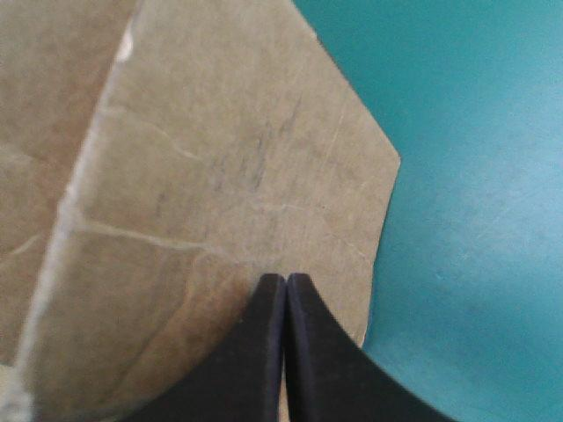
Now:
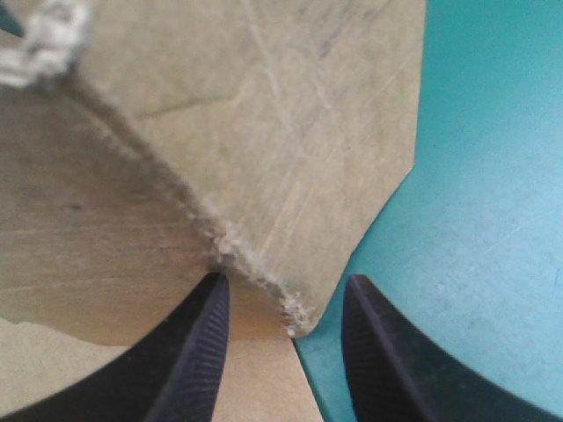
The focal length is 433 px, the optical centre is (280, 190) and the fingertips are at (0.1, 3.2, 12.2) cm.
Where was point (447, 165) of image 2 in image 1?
[431, 154]
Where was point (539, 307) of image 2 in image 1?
[534, 286]
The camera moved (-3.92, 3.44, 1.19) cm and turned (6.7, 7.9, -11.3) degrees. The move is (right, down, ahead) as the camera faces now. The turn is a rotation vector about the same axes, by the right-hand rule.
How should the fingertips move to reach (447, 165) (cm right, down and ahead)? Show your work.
Same point in image 1: (431, 154)
Lens distortion: small
Corrected for the turn = (431, 154) rotated by (-6.7, -7.9, 11.3) degrees = (366, 228)
Shift in x = 366 − 447 = -81 px
Pixels from centre = 366 − 280 = 86 px
Depth = (focal length × move right − pixels from centre × move ahead) / shift = (433 × (-3.92) − 86 × 1.19) / (-81) = (-1697.36 − 102.34) / (-81) = -1799.7 / (-81) = 22.2 cm
Right of the camera = (x − centre x) × depth / focal length = (447 − 280) × 22.2 / 433 = 8.6 cm
Down from the camera = (y − centre y) × depth / focal length = (165 − 190) × 22.2 / 433 = -1.3 cm
Offset = (right, down, depth) − fingertips = (8.6, -1.3, 22.2) − (0.1, 3.2, 12.2) = (8.5, -4.5, 10.0) cm
If I closed now, would that point be between the fingertips? no
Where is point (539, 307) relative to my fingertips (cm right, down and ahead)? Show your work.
Same point in image 1: (534, 286)
Lens distortion: small
Corrected for the turn = (534, 286) rotated by (-6.7, -7.9, 11.3) degrees = (440, 374)
Shift in x = 440 − 539 = -99 px
Pixels from centre = 440 − 280 = 160 px
Depth = (focal length × move right − pixels from centre × move ahead) / shift = (433 × (-3.92) − 160 × 1.19) / (-99) = (-1697.36 − 190.4) / (-99) = -1887.76 / (-99) = 19.1 cm
Right of the camera = (x − centre x) × depth / focal length = (539 − 280) × 19.1 / 433 = 11.4 cm
Down from the camera = (y − centre y) × depth / focal length = (307 − 190) × 19.1 / 433 = 5.2 cm
Offset = (right, down, depth) − fingertips = (11.4, 5.2, 19.1) − (0.1, 3.2, 12.2) = (11.3, 2.0, 6.9) cm
If I closed now, would that point be between the fingertips? no
